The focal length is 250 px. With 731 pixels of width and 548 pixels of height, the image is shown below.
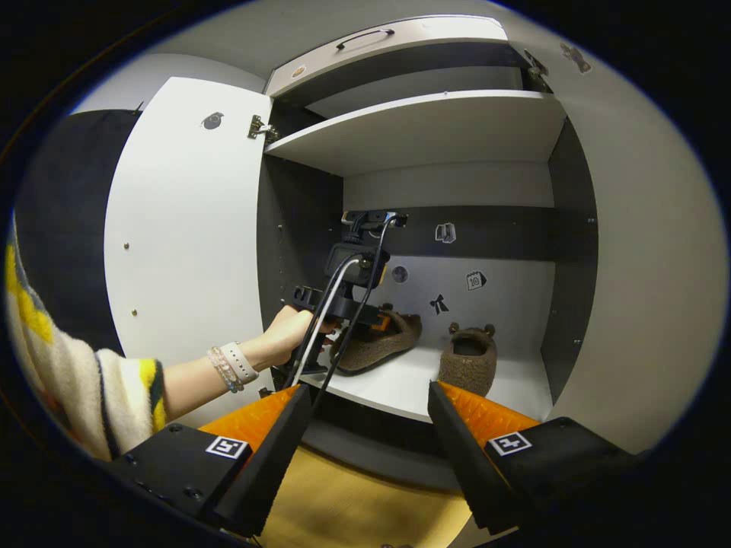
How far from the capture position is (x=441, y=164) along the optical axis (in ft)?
1.528

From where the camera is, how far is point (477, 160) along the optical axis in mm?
420

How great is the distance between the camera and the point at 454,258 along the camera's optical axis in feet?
1.567

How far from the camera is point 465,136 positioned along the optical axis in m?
0.319

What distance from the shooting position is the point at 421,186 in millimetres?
495

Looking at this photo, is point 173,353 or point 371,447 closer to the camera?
point 173,353

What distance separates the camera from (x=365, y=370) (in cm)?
38.3

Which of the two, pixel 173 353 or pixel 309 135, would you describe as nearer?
pixel 173 353

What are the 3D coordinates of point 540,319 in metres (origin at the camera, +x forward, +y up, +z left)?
(0.389, -0.101, -0.353)

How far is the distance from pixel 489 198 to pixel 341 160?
322 millimetres

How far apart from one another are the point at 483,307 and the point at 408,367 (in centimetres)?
21.0

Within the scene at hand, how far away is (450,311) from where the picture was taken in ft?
1.619

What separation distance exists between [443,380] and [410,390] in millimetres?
75

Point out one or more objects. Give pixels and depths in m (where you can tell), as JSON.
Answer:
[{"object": "gripped shoe", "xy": [376, 346], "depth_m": 0.385}, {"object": "handle", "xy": [365, 38]}]

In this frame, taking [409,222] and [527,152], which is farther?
[409,222]

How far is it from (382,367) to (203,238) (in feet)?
1.249

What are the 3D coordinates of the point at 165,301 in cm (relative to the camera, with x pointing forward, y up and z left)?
(25.7, -4.2, 28.6)

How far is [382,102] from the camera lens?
42.9 centimetres
